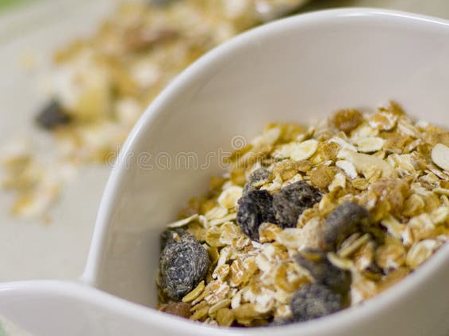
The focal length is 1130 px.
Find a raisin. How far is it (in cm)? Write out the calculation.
Pixel: (182, 266)
Endpoints: (169, 299), (193, 236)
Size in pixels = √((193 - 169)² + (299 - 236)²) = 67 px
Actual size ≈ 1.3 cm
Distance from the camera = focal length · actual size / size in pixels = 1130 · 1.3 / 67 = 21.9 cm
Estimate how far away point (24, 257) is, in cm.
26.9
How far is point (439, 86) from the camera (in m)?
0.224
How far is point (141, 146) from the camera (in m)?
0.222
